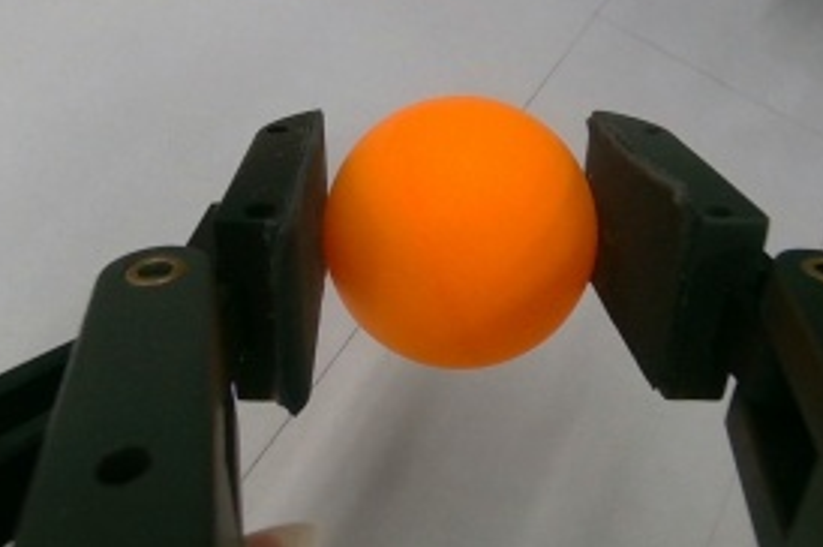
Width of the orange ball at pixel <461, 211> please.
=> Looks like 0.039 m.
